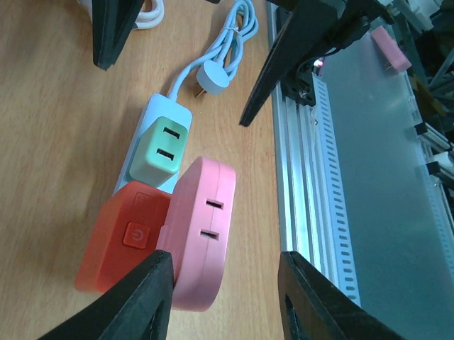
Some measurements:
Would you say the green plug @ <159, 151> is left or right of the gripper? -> left
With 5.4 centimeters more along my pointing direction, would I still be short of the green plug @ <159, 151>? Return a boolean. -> true
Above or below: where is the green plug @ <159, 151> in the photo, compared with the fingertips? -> above
